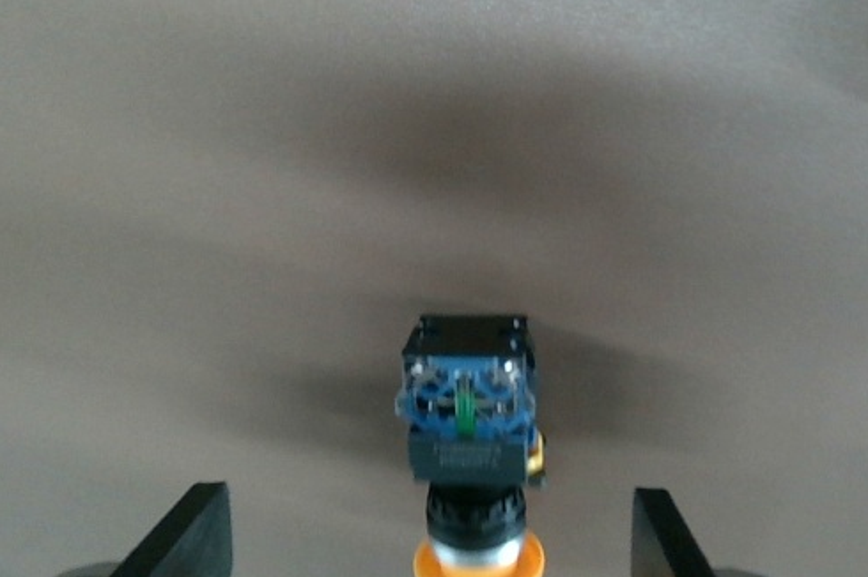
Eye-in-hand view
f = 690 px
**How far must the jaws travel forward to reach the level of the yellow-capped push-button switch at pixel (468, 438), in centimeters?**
1.8 centimeters

